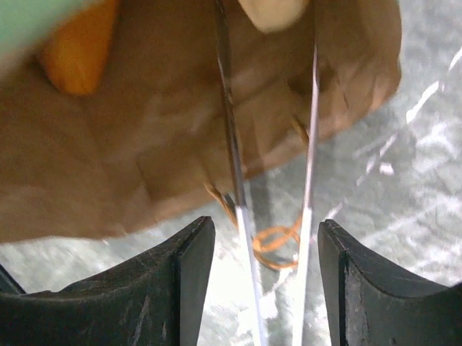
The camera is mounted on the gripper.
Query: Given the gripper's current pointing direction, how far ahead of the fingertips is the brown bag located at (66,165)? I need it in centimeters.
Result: 6 cm
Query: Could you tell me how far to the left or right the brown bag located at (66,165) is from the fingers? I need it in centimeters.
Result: 13 cm to the left
